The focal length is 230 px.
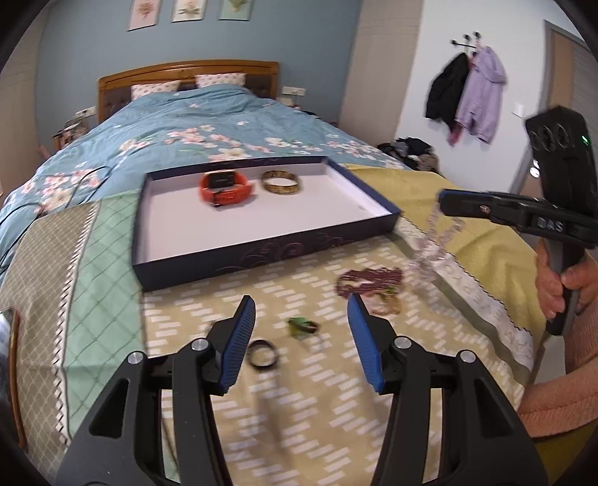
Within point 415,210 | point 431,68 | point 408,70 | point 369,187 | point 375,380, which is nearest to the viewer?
point 375,380

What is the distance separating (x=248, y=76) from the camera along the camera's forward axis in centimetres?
169.5

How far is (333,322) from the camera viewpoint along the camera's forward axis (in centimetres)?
17.2

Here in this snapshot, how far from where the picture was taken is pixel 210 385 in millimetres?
60

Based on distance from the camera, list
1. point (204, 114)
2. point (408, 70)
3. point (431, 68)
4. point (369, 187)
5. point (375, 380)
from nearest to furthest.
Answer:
1. point (375, 380)
2. point (369, 187)
3. point (204, 114)
4. point (431, 68)
5. point (408, 70)

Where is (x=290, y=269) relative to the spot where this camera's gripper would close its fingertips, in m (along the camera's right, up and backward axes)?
(-0.010, 0.009, -0.079)

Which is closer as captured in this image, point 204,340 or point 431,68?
point 204,340

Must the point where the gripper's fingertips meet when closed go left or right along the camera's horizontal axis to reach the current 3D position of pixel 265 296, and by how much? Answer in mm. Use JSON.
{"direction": "left", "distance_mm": 29}

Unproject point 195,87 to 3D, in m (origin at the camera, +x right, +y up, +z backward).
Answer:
(-0.932, 1.350, -1.536)

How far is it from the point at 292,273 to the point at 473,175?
1.705 m

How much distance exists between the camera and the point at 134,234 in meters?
0.165

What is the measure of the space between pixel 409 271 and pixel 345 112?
2.670 meters

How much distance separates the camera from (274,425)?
0.104 metres

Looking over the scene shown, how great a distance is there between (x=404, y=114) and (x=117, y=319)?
224.4cm

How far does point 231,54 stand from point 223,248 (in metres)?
2.337

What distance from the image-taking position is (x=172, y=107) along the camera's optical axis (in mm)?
1211

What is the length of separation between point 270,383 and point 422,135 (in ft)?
6.678

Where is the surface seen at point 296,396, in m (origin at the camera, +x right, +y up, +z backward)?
(-0.003, -0.098, -0.122)

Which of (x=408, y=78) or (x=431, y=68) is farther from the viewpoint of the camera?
(x=408, y=78)

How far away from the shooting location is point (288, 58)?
5.921 feet

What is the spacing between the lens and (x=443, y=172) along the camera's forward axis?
1498 mm

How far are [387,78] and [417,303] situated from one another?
7.639 ft

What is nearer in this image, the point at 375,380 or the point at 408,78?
the point at 375,380

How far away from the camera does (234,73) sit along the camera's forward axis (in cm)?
157.8

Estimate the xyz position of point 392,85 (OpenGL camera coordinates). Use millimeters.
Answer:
(859, 1462, -1676)

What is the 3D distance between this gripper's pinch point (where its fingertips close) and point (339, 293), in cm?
7.4

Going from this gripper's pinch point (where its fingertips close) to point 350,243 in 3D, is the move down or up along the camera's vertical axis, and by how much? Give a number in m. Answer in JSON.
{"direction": "up", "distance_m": 0.032}
